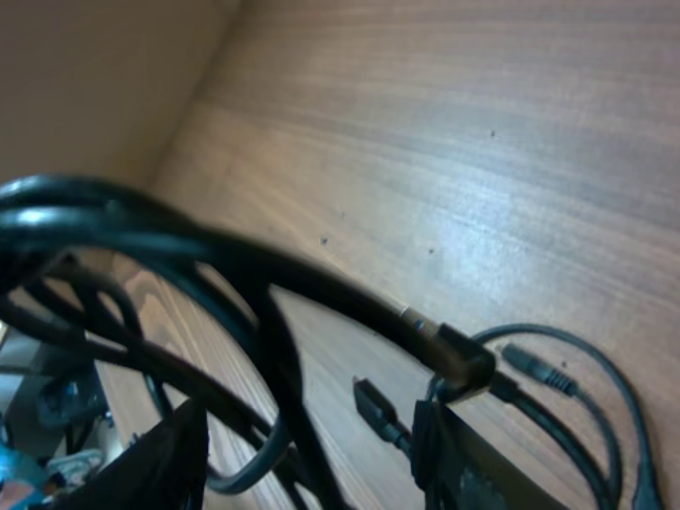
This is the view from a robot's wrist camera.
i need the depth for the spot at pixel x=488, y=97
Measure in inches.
About 16.4 in.
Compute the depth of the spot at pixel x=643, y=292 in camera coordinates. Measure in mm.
Maybe 295 mm.
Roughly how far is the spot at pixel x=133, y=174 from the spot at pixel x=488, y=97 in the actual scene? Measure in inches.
They're about 27.2 in apart.
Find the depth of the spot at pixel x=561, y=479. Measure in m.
0.293 m from the camera.
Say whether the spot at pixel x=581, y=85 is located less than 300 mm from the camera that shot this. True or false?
False
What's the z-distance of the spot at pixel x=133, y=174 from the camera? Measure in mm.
The spot at pixel x=133, y=174 sits about 860 mm away.
